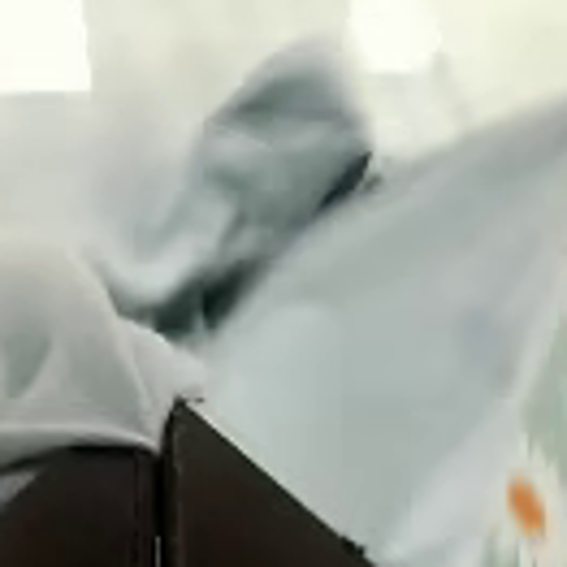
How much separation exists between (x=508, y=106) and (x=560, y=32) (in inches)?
8.13

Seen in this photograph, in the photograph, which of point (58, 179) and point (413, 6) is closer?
point (58, 179)

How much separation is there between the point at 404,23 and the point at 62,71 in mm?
414

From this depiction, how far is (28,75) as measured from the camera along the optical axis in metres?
0.618

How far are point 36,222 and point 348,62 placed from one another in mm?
377

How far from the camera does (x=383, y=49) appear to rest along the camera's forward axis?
912 millimetres

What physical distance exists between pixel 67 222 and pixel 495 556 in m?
0.387

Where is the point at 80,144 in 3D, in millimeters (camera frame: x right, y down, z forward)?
(-125, -85, 631)

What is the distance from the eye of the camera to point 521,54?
3.575ft

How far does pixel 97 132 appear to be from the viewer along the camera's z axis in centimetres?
64.4

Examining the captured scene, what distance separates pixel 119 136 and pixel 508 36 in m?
0.567

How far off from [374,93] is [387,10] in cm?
11.0

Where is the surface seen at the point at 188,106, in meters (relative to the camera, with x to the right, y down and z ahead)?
(-0.065, -0.122, 0.710)

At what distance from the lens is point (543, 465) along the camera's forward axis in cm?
83.5

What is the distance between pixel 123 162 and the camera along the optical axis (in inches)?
25.43

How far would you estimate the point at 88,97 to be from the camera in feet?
2.125

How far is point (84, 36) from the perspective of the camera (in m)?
0.663

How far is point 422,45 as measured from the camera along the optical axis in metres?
0.960

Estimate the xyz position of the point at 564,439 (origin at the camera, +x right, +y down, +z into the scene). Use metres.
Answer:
(0.226, 0.126, 0.871)
